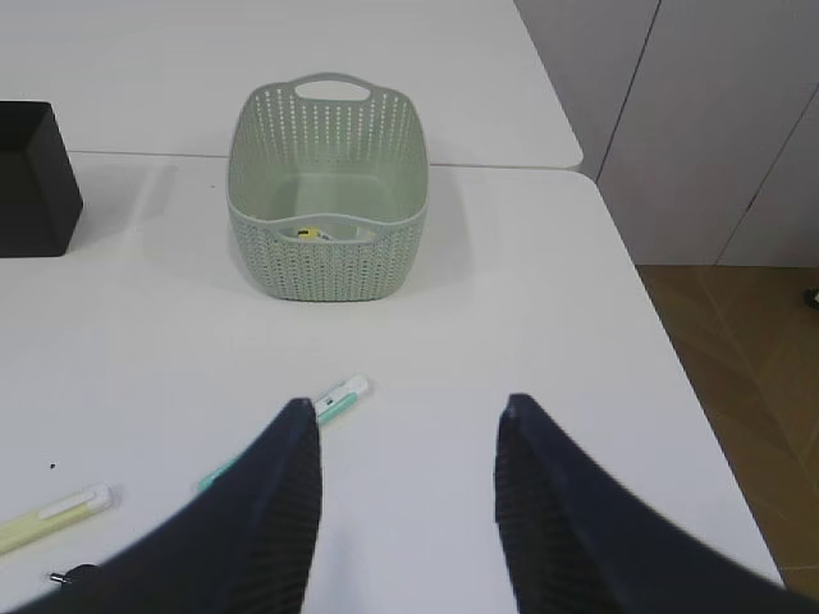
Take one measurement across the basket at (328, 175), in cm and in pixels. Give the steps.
Actual size ~ 15.7 cm
Edge pixels: (228, 186), (426, 186)
Apparent size = 426 - 228 = 198 px
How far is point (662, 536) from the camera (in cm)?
7.3
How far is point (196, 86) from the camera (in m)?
0.74
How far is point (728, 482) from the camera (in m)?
0.42
